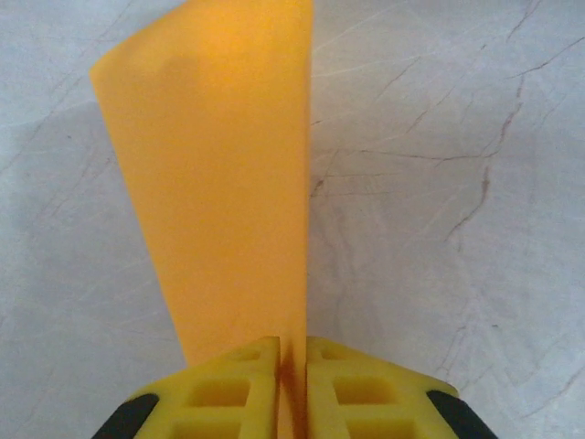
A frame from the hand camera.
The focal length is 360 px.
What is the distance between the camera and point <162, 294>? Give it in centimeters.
about 11.9 centimeters
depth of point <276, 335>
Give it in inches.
about 4.3 inches
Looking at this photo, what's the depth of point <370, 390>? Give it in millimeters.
about 71 millimeters
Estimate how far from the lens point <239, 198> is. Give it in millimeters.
about 123 millimeters
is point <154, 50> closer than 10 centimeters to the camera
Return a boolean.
false
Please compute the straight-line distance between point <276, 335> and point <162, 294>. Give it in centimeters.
about 4.1 centimeters
